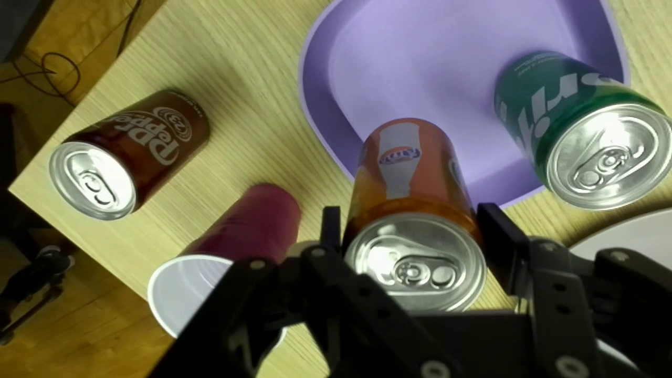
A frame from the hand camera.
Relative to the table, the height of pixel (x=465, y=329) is 22 cm.
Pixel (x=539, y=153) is 10 cm above the table.
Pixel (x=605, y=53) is 2 cm above the table.
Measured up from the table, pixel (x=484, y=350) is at 22 cm.
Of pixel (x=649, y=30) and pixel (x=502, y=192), pixel (x=502, y=192) is higher.
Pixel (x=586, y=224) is 0 cm above the table.
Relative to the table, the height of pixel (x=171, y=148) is 6 cm.
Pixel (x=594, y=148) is 11 cm above the table.
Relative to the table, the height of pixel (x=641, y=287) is 19 cm.
